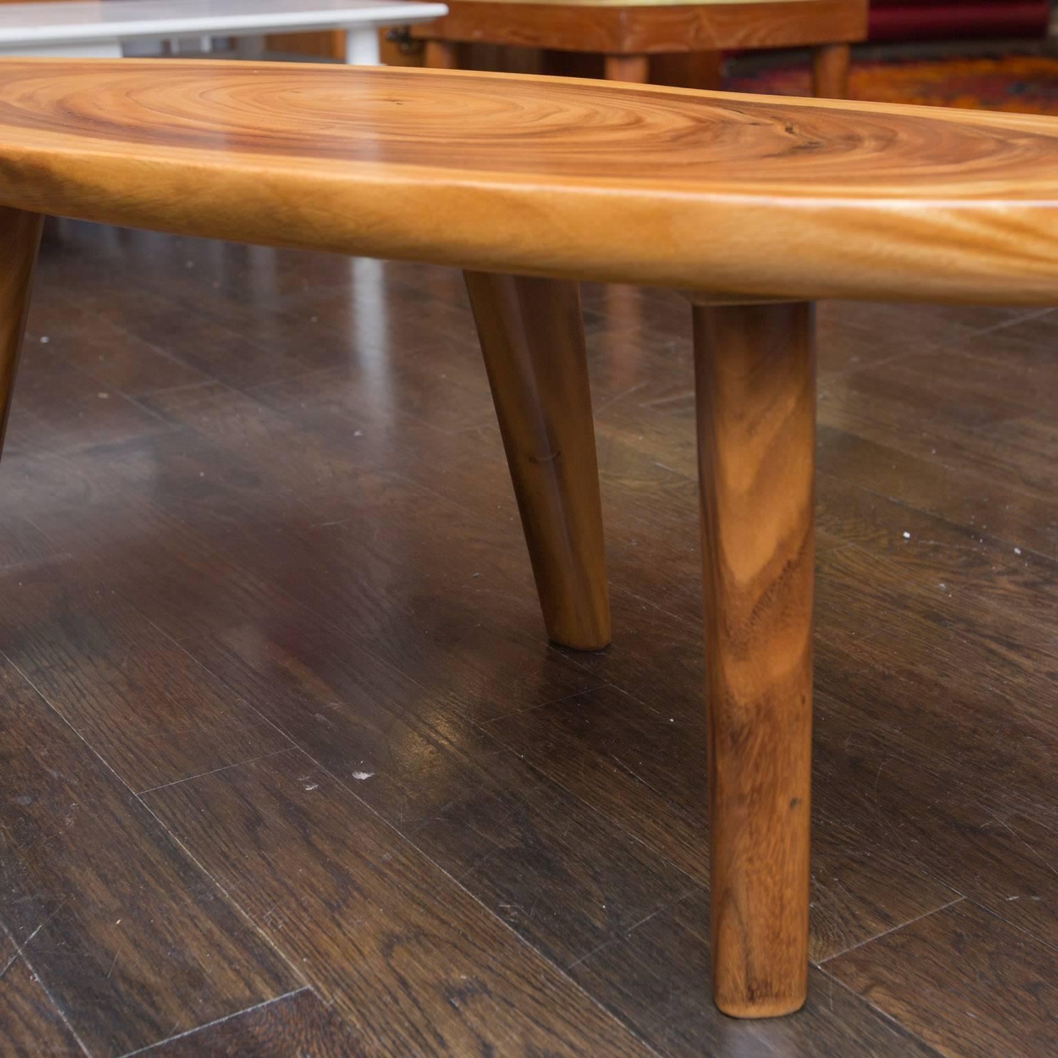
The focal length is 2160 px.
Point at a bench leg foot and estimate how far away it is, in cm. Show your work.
Pixel: (758, 641)
Opposite edges: (758, 308), (763, 1017)
Span in the image = √((763 - 758)² + (1017 - 308)²) = 709 px
Actual span ≈ 35.0 cm
Depth = focal length × actual span / span in the image = 2160 × 35.0 / 709 = 106.6 cm
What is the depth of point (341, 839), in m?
1.30
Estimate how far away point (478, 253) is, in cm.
96.7
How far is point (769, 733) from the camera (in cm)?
108.2
